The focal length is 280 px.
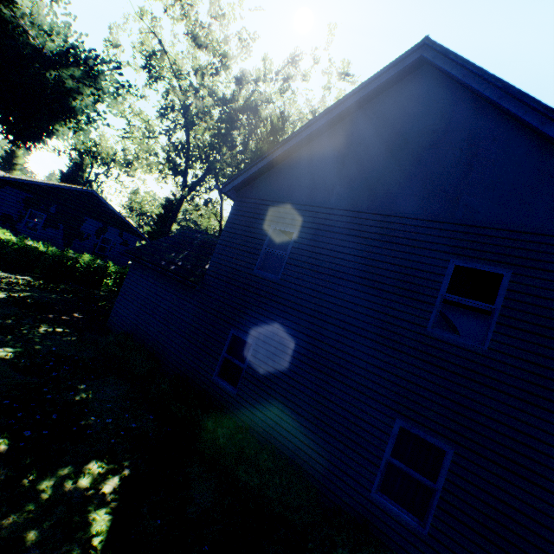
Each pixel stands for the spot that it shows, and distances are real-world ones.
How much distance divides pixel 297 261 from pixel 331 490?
17.8 feet

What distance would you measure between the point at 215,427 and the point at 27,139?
30.6 metres

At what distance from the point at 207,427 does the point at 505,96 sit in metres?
9.71

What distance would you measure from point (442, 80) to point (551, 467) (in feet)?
27.6

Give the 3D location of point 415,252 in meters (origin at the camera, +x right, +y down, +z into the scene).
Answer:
(3.14, -0.56, 6.30)

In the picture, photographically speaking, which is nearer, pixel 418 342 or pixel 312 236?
pixel 418 342

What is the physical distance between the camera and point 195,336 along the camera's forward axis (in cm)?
936

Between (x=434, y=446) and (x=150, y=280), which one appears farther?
(x=150, y=280)

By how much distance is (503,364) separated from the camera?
500 cm

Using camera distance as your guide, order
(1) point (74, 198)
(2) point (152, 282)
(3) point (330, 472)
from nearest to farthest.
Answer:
(3) point (330, 472)
(2) point (152, 282)
(1) point (74, 198)

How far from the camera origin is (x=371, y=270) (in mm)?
6723

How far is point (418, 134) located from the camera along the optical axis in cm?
697

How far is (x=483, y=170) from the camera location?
19.6 feet

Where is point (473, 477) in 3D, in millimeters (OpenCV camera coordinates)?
(3426, 3501, 4840)

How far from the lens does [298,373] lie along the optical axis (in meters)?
7.06

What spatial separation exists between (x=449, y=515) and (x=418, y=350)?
2.82m

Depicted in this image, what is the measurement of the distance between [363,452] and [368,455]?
0.10 metres

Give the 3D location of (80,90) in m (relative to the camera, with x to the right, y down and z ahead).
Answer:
(-13.82, -13.15, 19.53)

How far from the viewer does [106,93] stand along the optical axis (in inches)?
792

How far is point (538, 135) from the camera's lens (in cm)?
559

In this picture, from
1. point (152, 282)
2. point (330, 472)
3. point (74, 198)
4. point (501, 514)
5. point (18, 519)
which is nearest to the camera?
point (18, 519)

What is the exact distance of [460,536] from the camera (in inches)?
186
